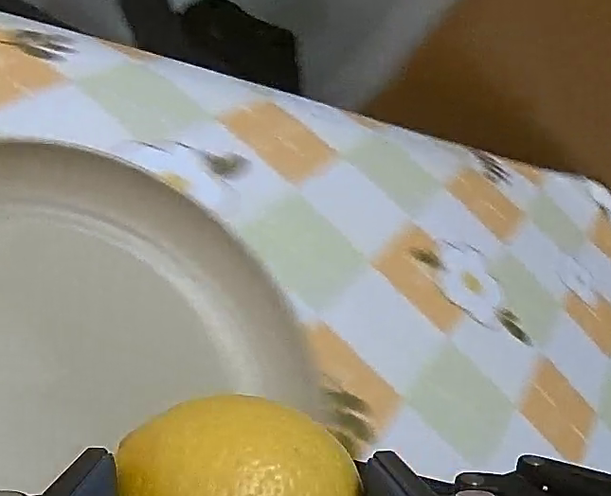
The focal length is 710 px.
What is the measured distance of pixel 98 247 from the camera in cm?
26.1

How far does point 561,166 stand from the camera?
591 millimetres

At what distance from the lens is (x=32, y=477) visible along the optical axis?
7.97 inches

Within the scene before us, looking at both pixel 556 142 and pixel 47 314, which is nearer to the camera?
pixel 47 314

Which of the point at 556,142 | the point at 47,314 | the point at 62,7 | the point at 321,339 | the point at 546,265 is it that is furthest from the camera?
the point at 62,7

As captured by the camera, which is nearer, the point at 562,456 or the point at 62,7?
the point at 562,456

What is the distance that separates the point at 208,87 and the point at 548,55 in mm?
297

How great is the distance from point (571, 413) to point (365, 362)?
0.485 feet

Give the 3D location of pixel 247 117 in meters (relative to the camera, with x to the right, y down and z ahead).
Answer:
(-0.030, -0.069, 0.372)

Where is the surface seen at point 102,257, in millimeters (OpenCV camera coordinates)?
(-76, 3, 260)

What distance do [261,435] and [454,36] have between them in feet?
1.528

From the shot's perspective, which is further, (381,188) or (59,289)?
(381,188)

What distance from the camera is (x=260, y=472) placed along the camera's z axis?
0.455ft

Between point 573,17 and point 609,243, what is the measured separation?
17.8 cm

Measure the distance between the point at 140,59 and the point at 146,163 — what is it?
81 mm

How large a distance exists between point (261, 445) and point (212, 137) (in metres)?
0.228

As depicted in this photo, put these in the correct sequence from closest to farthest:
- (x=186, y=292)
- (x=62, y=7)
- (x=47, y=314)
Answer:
(x=47, y=314), (x=186, y=292), (x=62, y=7)

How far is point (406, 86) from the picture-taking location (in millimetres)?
582

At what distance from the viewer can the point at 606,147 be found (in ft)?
1.857

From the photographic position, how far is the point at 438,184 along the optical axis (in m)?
0.437

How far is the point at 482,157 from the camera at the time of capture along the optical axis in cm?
50.4

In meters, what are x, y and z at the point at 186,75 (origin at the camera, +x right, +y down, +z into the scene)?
(-0.063, -0.094, 0.374)

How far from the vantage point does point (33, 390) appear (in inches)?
8.62
